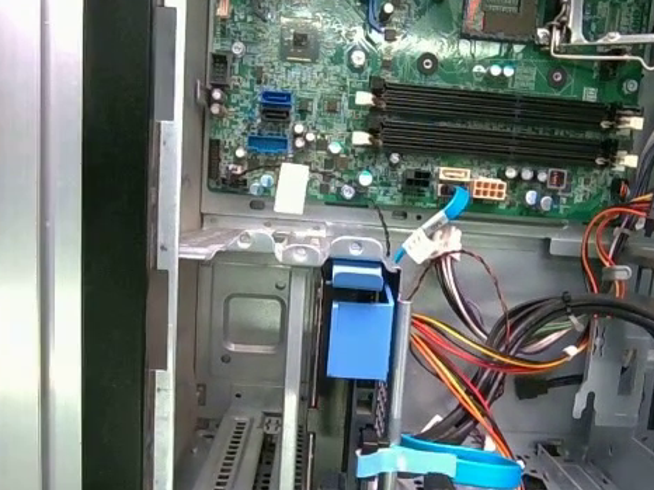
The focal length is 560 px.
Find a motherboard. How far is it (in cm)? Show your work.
Pixel: (389, 66)
Edge pixels: (208, 80), (640, 80)
Span in pixels = 640 − 208 = 432 px
Real span ≈ 24.5 cm
Distance from the camera = focal length × real span / span in pixels = 560 × 24.5 / 432 = 31.8 cm
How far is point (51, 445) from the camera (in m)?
0.351
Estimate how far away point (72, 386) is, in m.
0.346
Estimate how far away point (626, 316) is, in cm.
27.5
